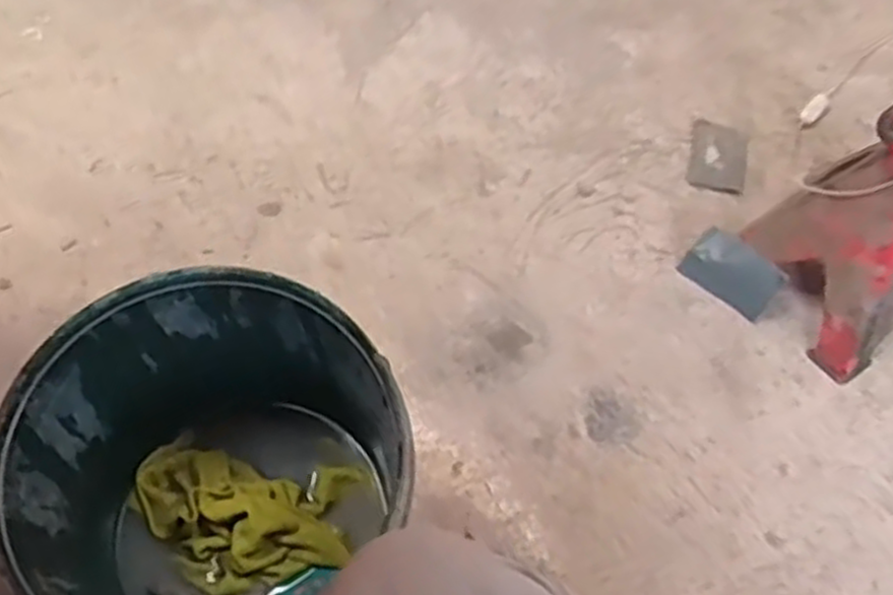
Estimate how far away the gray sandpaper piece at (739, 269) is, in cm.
98.1
